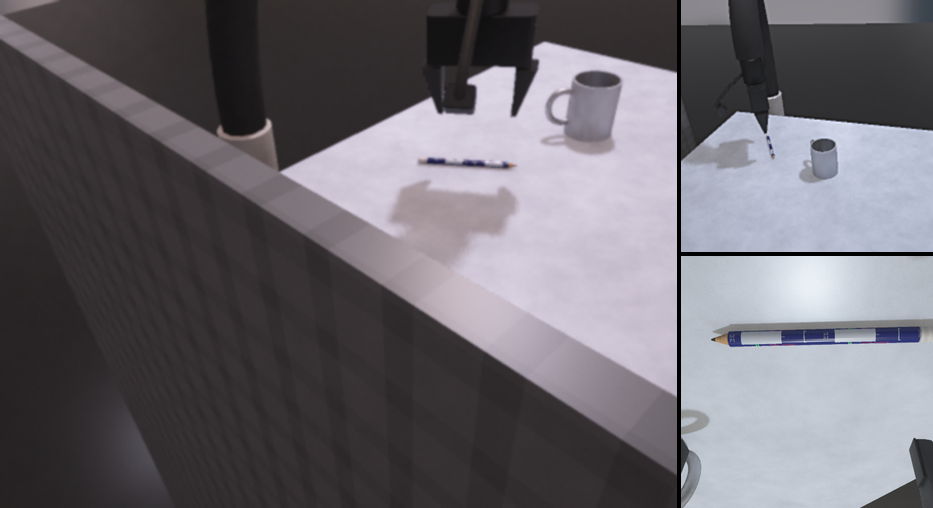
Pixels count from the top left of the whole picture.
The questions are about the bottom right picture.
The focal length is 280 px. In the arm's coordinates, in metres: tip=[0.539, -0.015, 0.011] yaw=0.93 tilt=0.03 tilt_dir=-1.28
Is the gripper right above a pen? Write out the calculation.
Pen: pixel (832, 336)
Where the gripper would land: (810, 321)
Error right in the picture ≈ 0.014 m
Error up in the picture ≈ -0.005 m
Picture right, in the arm's axes = (cos(yaw), sin(yaw)) = (cos(0.93), sin(0.93)) = (0.598, 0.802)
Picture up, in the arm's axes = (-sin(yaw), cos(yaw)) = (-0.802, 0.598)
Move = error right × picture right + error up × picture up = 0.014 × (0.598, 0.802) + (-0.005) × (-0.802, 0.598) = (0.012, 0.008) m
New position = tip + move = (0.539, -0.015) + (0.012, 0.008) = (0.551, -0.007) m
Distance to move = √(0.012² + 0.008²) = 0.014 m
Lined up (within 0.02 m)? 0.014 < 0.02, so yes
